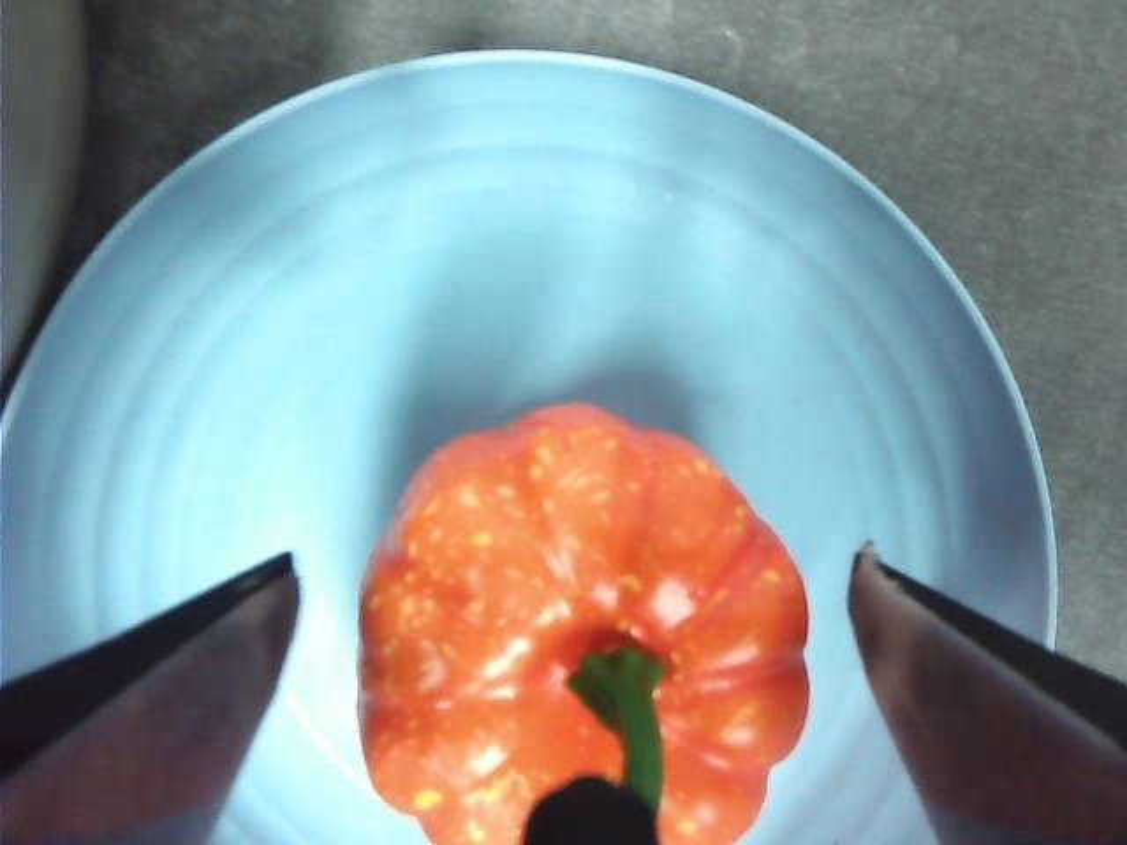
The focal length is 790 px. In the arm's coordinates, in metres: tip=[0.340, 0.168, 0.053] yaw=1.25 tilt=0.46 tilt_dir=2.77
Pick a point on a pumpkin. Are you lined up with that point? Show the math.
Pumpkin: at (581, 625)
Where the gripper would land: (577, 573)
Offset right in the image ≈ 0.000 m
Offset up in the image ≈ -0.005 m
Image right, in the arm's axes = (cos(yaw), sin(yaw)) = (cos(1.25), sin(1.25)) = (0.315, 0.949)
Image up, in the arm's axes = (-sin(yaw), cos(yaw)) = (-0.949, 0.315)
Move = offset right × image right + offset up × image up = 0.000 × (0.315, 0.949) + (-0.005) × (-0.949, 0.315) = (0.005, -0.002) m
Goal = tip + move = (0.340, 0.168) + (0.005, -0.002) = (0.345, 0.166) m
Distance to move = √(0.005² + (-0.002)²) = 0.005 m
Lined up (within 0.02 m)? 0.005 < 0.02, so yes
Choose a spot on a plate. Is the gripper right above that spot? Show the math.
Plate: at (530, 266)
Where the gripper would land: (577, 573)
Offset right in the image ≈ -0.009 m
Offset up in the image ≈ 0.063 m
Image right, in the arm's axes = (cos(yaw), sin(yaw)) = (cos(1.25), sin(1.25)) = (0.315, 0.949)
Image up, in the arm's axes = (-sin(yaw), cos(yaw)) = (-0.949, 0.315)
Move = offset right × image right + offset up × image up = -0.009 × (0.315, 0.949) + 0.063 × (-0.949, 0.315) = (-0.063, 0.011) m
Goal = tip + move = (0.340, 0.168) + (-0.063, 0.011) = (0.277, 0.179) m
Distance to move = √((-0.063)² + 0.011²) = 0.064 m
Lined up (within 0.02 m)? 0.064 ≥ 0.02, so no
